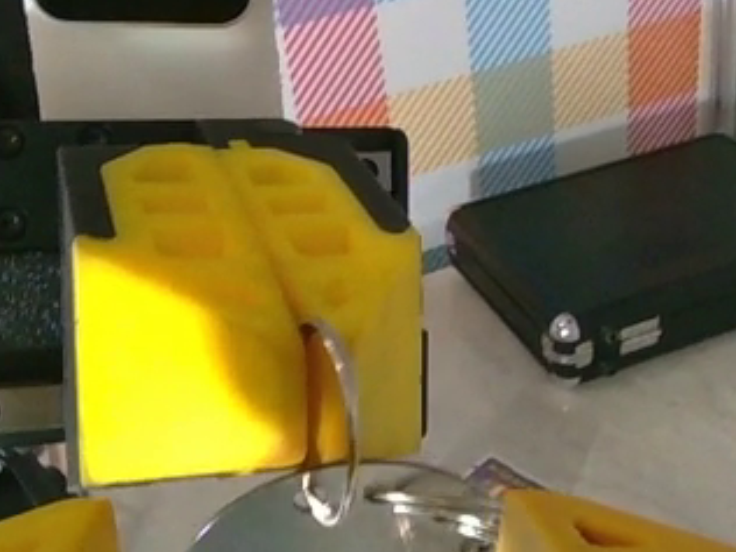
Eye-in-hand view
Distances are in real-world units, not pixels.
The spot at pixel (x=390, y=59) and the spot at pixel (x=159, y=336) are 29 inches apart.
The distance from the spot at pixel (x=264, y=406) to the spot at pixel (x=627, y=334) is 25 inches.
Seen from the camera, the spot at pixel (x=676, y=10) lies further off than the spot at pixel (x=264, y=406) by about 32 inches.
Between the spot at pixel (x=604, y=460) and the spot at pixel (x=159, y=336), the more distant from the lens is the spot at pixel (x=604, y=460).
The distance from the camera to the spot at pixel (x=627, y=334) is 27 inches.
